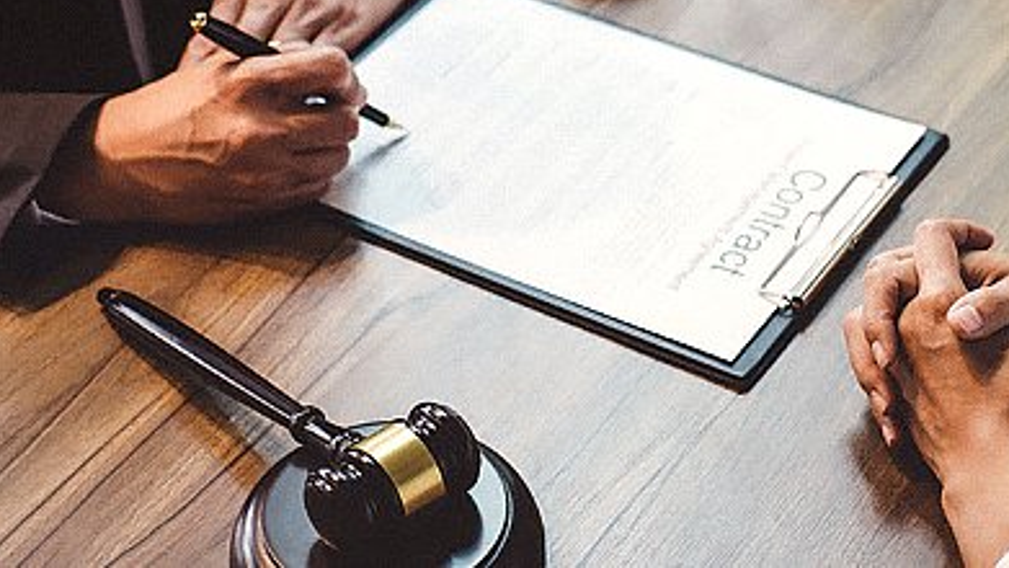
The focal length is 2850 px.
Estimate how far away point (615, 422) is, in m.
1.38
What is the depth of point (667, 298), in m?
1.43
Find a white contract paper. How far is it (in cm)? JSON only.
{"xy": [605, 163], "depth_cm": 152.0}
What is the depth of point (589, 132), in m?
1.54
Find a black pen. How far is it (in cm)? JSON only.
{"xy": [264, 50], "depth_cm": 153.2}
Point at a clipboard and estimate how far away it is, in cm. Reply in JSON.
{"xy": [607, 305], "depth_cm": 143.1}
